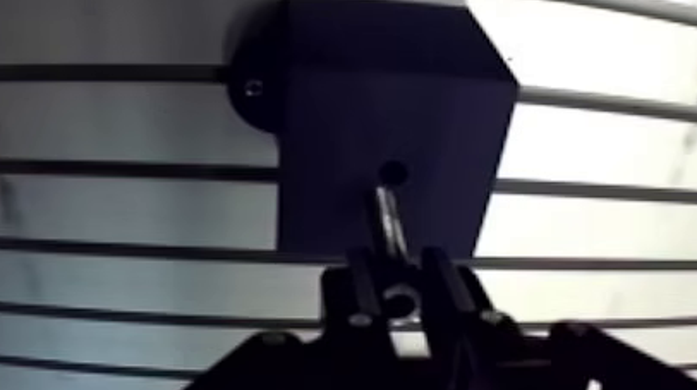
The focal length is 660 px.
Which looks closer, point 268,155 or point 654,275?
point 268,155

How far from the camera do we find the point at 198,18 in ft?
0.830

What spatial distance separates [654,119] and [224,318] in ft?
0.830

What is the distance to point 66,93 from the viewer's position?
266mm

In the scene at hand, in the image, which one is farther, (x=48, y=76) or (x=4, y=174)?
(x=4, y=174)

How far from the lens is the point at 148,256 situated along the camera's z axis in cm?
32.6

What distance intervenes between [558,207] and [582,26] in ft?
0.324

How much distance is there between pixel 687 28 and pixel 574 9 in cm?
6.1

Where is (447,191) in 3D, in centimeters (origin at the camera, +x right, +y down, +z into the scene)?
(3.4, -0.1, 22.6)

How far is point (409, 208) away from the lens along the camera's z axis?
229 millimetres

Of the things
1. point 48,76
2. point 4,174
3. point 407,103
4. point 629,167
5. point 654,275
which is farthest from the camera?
point 654,275

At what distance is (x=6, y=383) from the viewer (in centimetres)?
38.1

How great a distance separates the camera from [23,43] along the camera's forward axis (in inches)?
9.83

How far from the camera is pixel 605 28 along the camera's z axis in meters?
0.269

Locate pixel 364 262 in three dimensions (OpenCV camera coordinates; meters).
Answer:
(0.004, 0.017, 0.169)

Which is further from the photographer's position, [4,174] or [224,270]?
[224,270]

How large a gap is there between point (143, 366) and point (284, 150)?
22.6 cm

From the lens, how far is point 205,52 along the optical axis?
0.262m

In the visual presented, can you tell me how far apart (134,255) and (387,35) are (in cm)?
18.1

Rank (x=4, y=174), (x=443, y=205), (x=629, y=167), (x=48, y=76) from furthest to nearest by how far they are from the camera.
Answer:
(x=629, y=167) → (x=4, y=174) → (x=48, y=76) → (x=443, y=205)

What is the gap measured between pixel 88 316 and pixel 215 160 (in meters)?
0.135

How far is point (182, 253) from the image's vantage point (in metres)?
0.329

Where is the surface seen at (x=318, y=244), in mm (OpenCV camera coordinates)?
(-11, 18, 234)
